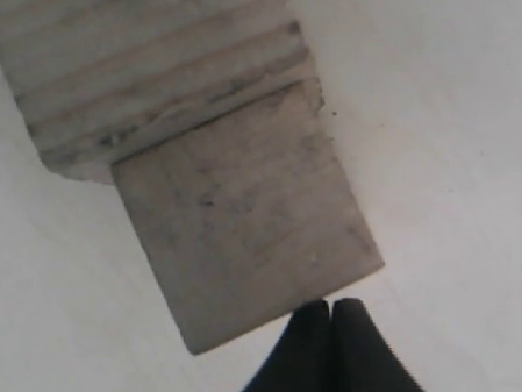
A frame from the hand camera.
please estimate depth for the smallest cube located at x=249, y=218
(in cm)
About 10.0 cm.
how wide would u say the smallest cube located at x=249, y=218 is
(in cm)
Just about 3.7 cm.
